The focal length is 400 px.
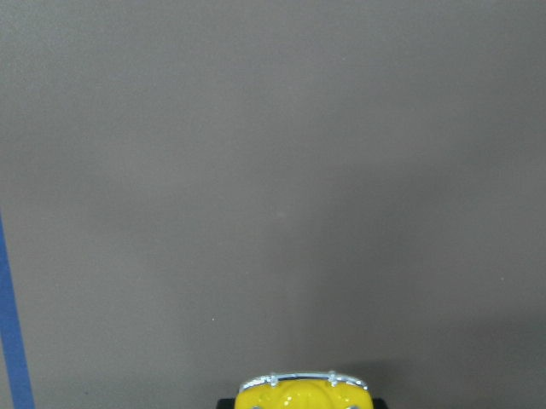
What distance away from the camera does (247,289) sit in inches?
7.84

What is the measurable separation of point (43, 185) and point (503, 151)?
0.23 m

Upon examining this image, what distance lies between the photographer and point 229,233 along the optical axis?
0.20 meters

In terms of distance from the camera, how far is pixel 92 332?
196mm

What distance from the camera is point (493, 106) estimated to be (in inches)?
7.83

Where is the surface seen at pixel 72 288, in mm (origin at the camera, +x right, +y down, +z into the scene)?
(-97, 40, 193)

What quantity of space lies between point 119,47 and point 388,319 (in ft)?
0.62

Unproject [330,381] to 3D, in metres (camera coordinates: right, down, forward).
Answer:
(0.020, 0.062, 0.139)

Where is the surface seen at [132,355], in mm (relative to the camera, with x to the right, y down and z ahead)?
(-70, 75, 198)

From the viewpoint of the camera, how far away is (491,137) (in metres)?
0.20

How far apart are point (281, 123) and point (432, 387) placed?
0.16 meters

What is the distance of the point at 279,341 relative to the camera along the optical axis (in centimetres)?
20.3

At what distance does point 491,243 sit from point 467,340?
0.05 meters

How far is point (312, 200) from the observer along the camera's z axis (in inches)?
7.75

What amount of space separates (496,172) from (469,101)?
1.53 inches

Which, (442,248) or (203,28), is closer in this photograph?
(203,28)

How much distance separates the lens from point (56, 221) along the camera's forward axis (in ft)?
0.62

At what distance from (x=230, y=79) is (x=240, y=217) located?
0.218ft

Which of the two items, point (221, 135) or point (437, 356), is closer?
point (221, 135)

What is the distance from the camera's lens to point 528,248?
0.683 feet
